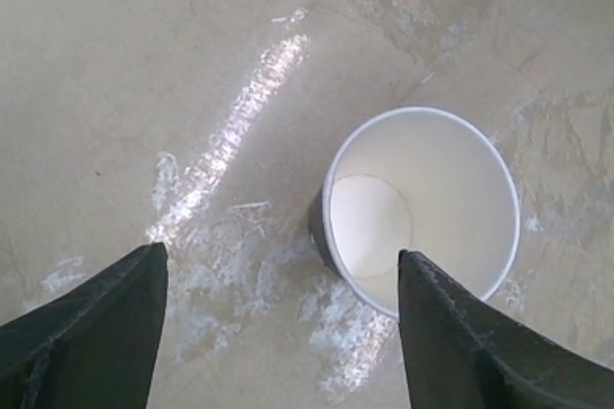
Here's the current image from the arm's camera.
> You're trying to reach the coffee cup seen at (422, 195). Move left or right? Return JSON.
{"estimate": "right"}
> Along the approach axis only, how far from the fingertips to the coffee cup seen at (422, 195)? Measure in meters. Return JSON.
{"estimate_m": 0.137}
